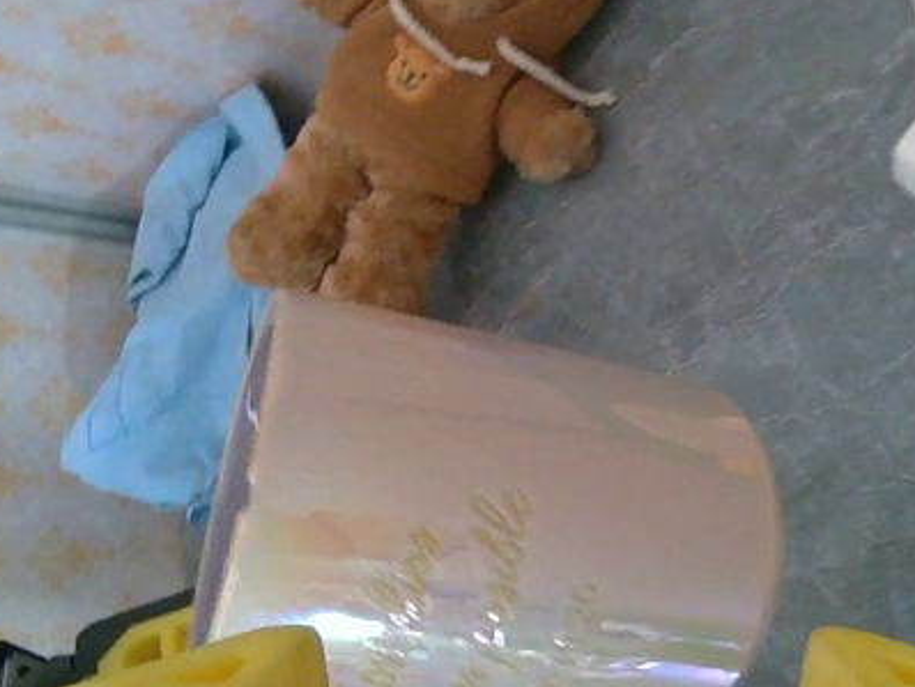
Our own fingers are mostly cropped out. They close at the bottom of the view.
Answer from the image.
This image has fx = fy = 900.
- distance from fingertips to the mug?
- 0.078 m
